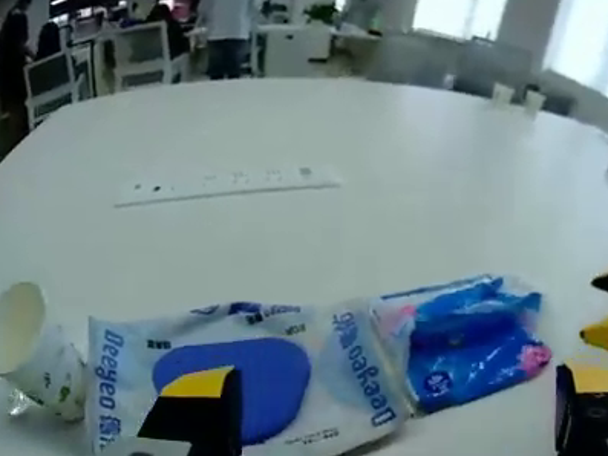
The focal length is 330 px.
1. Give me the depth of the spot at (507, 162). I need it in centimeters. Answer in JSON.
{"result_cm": 51.5}
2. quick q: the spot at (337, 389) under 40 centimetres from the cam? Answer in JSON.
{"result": true}
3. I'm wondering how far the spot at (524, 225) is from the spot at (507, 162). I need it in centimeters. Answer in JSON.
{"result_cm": 22.0}
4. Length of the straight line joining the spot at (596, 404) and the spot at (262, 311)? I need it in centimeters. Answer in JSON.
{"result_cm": 21.9}
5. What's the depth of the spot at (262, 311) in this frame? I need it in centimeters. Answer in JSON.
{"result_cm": 24.1}
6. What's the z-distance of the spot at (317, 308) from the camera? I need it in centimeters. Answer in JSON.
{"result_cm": 24.2}
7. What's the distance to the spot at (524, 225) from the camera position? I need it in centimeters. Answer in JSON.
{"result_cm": 35.6}
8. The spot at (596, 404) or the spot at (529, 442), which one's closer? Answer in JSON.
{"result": "spot at (596, 404)"}
